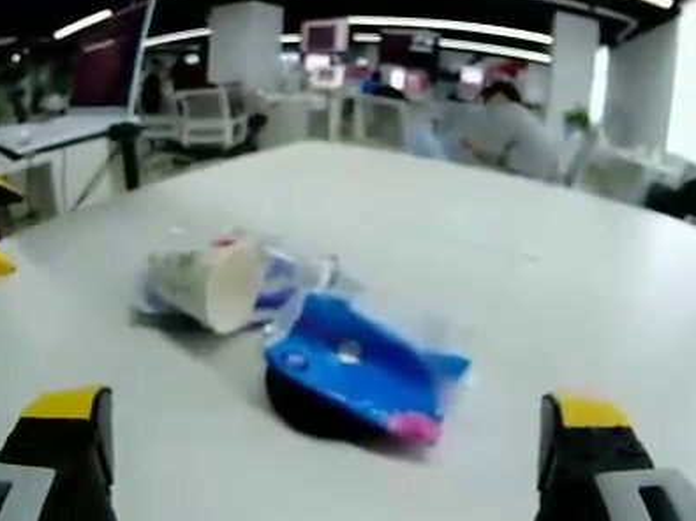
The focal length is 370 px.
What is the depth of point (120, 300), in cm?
35.1
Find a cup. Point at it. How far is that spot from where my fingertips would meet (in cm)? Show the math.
Where the fingertips would meet: pixel (350, 382), depth ~ 12.8 cm
Cup: pixel (210, 282), depth ~ 28.4 cm
Forward = object depth - fingertip depth = 28.4 - 12.8 = 15.6 cm
Right of the fingertips ~ -9.7 cm
Down from the fingertips ~ -1.5 cm
Total distance = sqrt(forward**2 + right**2 + down**2) = sqrt(15.6**2 + (-9.7)**2 + (-1.5)**2) = 18.4 cm
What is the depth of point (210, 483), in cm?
18.2
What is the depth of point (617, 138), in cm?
392.5
